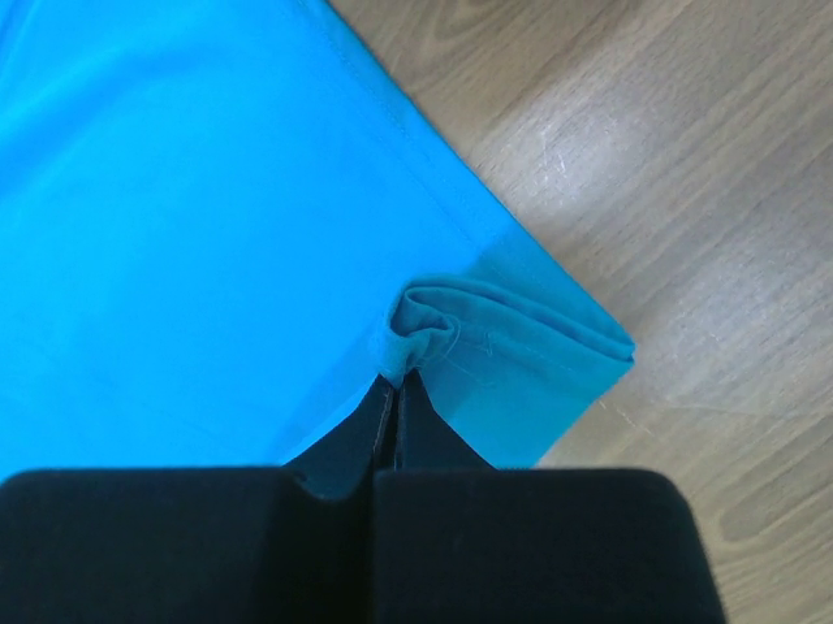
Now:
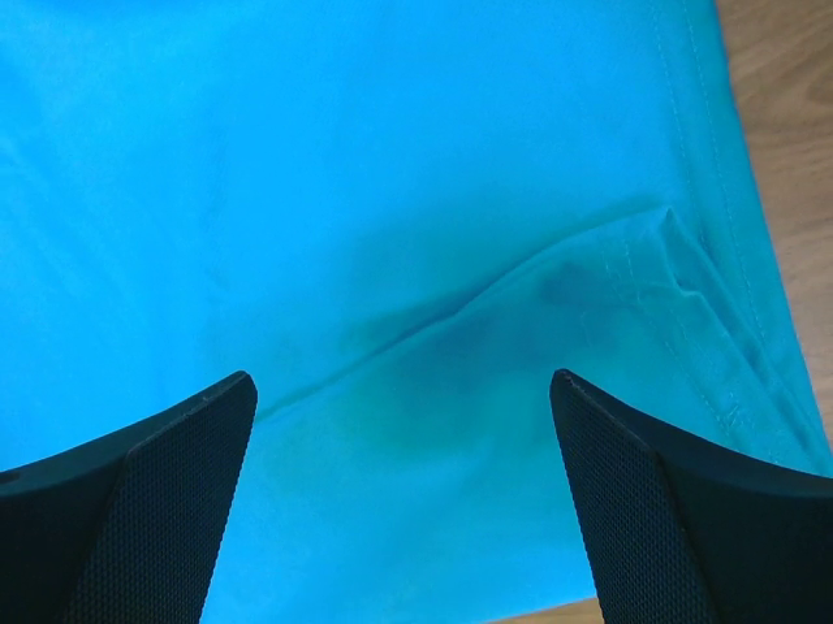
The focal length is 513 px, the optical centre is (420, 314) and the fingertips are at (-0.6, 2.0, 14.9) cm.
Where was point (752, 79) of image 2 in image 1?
[394, 46]
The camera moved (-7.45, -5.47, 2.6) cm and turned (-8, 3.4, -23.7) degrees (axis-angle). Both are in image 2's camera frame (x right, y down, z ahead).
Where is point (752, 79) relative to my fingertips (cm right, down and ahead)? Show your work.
Same point in image 1: (394, 46)
Lens distortion: small
Without the rotation = (394, 46) rotated by (8, -3.4, 23.7) degrees = (496, -43)
Disparity in x = 496 - 752 = -256 px
Pixels from centre = 496 - 420 = 76 px
Depth = (focal length * move right - pixels from centre * move ahead) / disparity = (513 * (-7.45) - 76 * 2.6) / (-256) = (-3821.85 - 197.6) / (-256) = -4019.45 / (-256) = 15.7 cm
Right of the camera ~ 10.4 cm
Down from the camera ~ -7.3 cm
From the fingertips = (right, down, depth) - fingertips = (10.4, -7.3, 15.7) - (-0.6, 2.0, 14.9) = (11.0, -9.3, 0.8) cm
Would closing now pinch that exact spot? no
